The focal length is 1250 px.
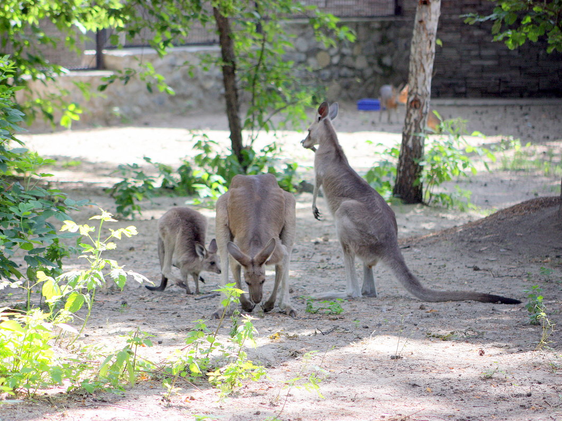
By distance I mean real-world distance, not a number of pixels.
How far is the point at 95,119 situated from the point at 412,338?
24870 mm

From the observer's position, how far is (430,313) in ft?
30.8

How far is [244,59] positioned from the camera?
774 inches

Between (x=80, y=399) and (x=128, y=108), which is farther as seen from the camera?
(x=128, y=108)

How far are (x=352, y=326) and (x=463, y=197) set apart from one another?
10732 mm

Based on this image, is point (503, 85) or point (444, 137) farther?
point (503, 85)

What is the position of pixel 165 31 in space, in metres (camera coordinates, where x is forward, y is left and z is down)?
(16.64, 1.54, -2.37)

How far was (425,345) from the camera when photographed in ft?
26.1

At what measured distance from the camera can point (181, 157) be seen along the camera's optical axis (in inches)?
998

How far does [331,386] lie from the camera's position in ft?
21.5

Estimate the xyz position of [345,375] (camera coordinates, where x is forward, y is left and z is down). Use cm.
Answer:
(691, -35, 91)

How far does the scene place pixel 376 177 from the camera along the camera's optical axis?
18.1 metres

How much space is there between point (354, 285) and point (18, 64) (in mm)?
8727

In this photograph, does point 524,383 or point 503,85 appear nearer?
point 524,383

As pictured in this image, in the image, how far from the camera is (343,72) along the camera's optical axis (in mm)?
37110

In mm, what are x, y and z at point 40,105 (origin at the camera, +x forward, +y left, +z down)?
(18625, 3566, -1560)

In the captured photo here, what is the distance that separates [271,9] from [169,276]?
7977 millimetres

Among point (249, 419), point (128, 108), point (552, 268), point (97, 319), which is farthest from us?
point (128, 108)

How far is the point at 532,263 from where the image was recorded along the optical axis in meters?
11.9

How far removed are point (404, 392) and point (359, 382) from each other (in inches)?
13.2

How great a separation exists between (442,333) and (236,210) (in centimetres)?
201

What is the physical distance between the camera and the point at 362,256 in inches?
410

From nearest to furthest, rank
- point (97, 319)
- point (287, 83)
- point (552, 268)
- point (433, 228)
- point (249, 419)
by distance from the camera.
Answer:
point (249, 419) < point (97, 319) < point (552, 268) < point (433, 228) < point (287, 83)
